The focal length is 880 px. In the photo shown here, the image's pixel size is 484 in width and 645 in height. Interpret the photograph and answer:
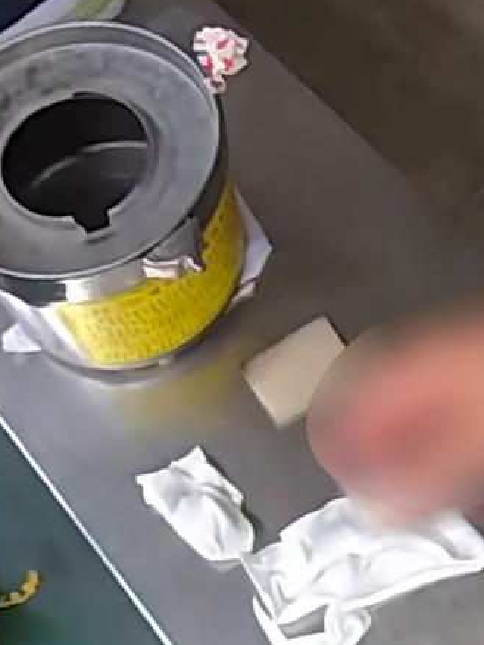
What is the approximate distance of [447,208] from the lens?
4.038ft

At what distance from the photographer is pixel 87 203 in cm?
49.0

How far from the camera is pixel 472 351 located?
327 mm

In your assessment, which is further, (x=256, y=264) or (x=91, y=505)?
(x=256, y=264)

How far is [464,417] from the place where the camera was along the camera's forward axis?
327 mm

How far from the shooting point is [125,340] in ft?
1.461

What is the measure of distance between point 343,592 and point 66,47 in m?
0.298

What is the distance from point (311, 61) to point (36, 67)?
1.124 metres

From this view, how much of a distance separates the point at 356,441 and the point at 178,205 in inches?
5.51

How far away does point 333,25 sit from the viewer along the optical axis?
4.919 feet

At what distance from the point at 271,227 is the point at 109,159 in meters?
0.336

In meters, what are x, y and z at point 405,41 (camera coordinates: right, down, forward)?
(0.283, -0.482, 1.541)

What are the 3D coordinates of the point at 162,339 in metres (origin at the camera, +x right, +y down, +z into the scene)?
(-0.040, 0.009, 0.454)

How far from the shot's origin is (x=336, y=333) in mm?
481

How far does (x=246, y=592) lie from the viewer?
1.421 ft

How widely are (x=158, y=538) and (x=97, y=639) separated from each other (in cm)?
6.7

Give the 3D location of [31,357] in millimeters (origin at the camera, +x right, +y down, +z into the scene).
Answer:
(-115, 20, 493)

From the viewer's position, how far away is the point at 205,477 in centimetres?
45.1

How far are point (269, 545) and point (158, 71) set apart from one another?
0.788 feet

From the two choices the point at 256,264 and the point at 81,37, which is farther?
the point at 256,264
